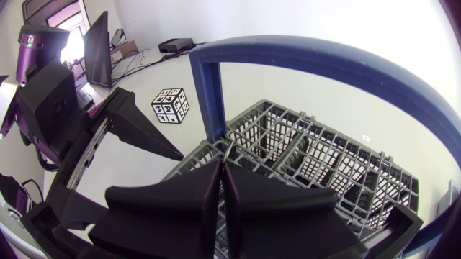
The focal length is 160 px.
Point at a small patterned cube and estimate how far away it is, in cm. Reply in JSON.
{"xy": [171, 106], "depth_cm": 33.8}
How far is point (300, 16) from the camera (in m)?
0.432
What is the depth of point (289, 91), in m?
0.397
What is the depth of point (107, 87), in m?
0.646
